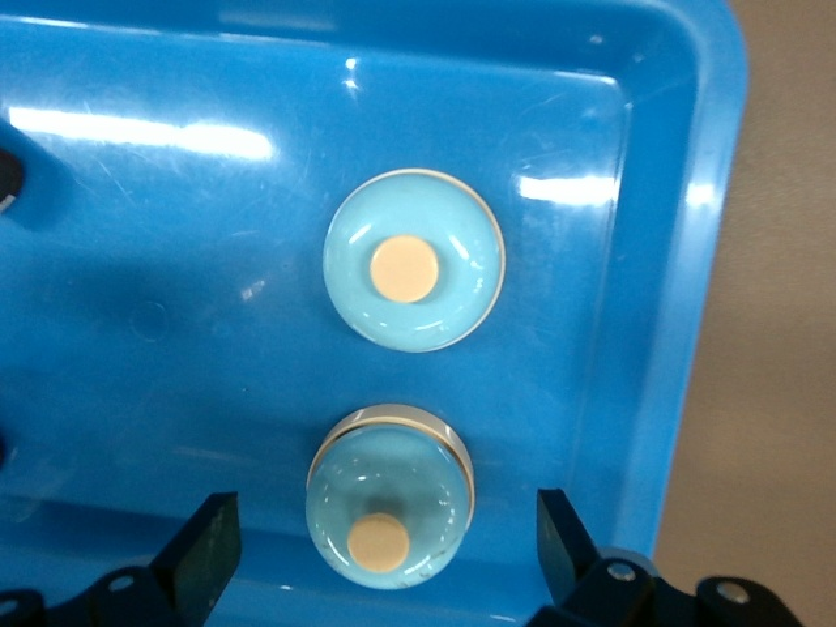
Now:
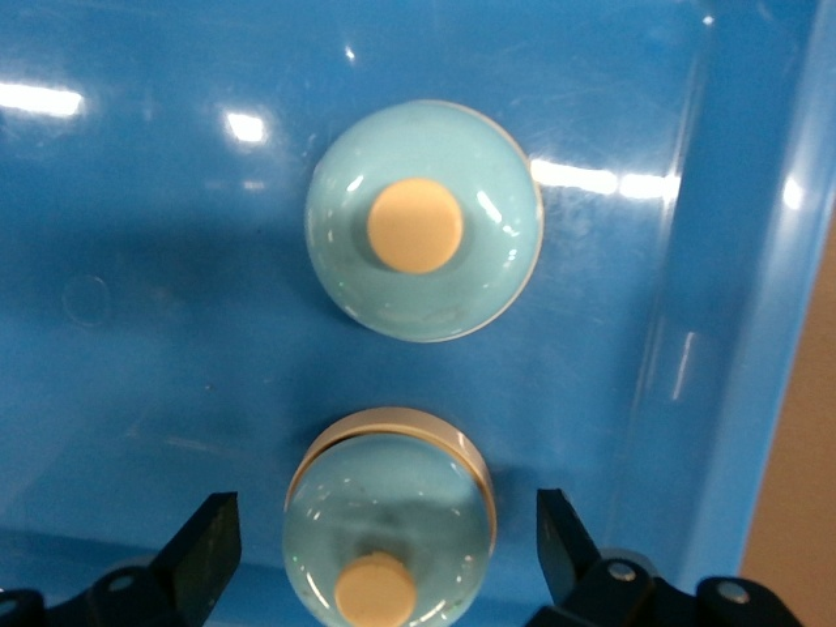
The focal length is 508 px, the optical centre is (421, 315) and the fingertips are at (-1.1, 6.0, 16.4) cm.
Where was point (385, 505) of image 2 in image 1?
[386, 478]
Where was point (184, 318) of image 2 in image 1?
[226, 334]
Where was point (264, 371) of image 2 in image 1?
[290, 376]
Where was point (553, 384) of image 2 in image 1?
[518, 384]
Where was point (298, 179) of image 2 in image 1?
[317, 225]
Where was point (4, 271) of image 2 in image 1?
[85, 298]
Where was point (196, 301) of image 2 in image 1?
[236, 320]
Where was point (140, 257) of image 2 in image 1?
[192, 287]
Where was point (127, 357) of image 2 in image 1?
[179, 366]
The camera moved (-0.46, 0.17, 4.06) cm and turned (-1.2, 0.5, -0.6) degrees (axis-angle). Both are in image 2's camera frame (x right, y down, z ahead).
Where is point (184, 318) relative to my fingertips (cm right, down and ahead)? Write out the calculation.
Match in image 1: (226, 334)
Lens distortion: small
Without the rotation = (226, 334) rotated by (1.2, -0.5, 0.6) degrees = (221, 321)
Disparity in x = 221 - 184 = 37 px
Pixels from centre = 221 - 421 = -200 px
Depth = (focal length * move right - pixels from centre * move ahead) / disparity = (508 * (-0.46) - (-200) * 4.06) / 37 = (-233.68 - (-812)) / 37 = 578.32 / 37 = 15.6 cm
Right of the camera = (x - centre x) * depth / focal length = (184 - 421) * 15.6 / 508 = -7.3 cm
Down from the camera = (y - centre y) * depth / focal length = (318 - 315) * 15.6 / 508 = 0.1 cm
From the fingertips = (right, down, depth) - fingertips = (-7.3, 0.1, 15.6) - (-1.1, 6.0, 16.4) = (-6.2, -5.9, -0.8) cm
Between the fingers? no
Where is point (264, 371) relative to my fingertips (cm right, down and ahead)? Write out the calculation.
Match in image 1: (290, 376)
Lens distortion: small
Without the rotation = (290, 376) rotated by (1.2, -0.5, 0.6) degrees = (285, 364)
Disparity in x = 285 - 264 = 21 px
Pixels from centre = 285 - 421 = -136 px
Depth = (focal length * move right - pixels from centre * move ahead) / disparity = (508 * (-0.46) - (-136) * 4.06) / 21 = (-233.68 - (-552.16)) / 21 = 318.48 / 21 = 15.2 cm
Right of the camera = (x - centre x) * depth / focal length = (264 - 421) * 15.2 / 508 = -4.7 cm
Down from the camera = (y - centre y) * depth / focal length = (371 - 315) * 15.2 / 508 = 1.7 cm
From the fingertips = (right, down, depth) - fingertips = (-4.7, 1.7, 15.2) - (-1.1, 6.0, 16.4) = (-3.6, -4.3, -1.2) cm
Between the fingers? no
